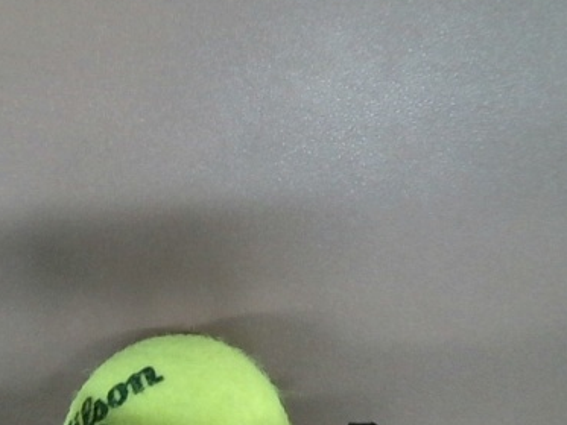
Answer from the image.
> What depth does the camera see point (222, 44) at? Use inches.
approximately 7.7 inches
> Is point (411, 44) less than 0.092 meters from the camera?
no
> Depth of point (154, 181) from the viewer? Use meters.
approximately 0.196 meters
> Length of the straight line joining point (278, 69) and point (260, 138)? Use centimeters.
approximately 2.4 centimeters
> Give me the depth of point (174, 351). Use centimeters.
approximately 17.6 centimeters
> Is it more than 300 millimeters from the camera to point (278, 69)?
no
